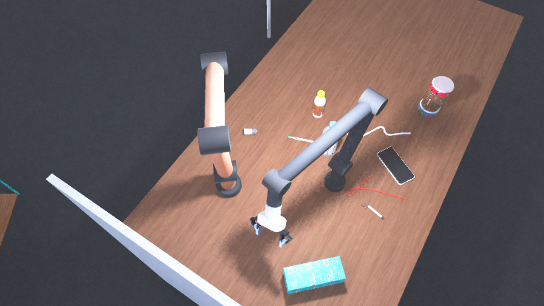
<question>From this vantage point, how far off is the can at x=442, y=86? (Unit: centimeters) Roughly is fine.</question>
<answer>~150 centimetres.</answer>
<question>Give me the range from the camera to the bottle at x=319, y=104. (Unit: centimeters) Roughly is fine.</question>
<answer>~157 centimetres.</answer>
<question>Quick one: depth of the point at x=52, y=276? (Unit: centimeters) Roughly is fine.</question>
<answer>~216 centimetres.</answer>
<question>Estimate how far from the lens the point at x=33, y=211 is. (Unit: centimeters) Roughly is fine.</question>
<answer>~234 centimetres.</answer>
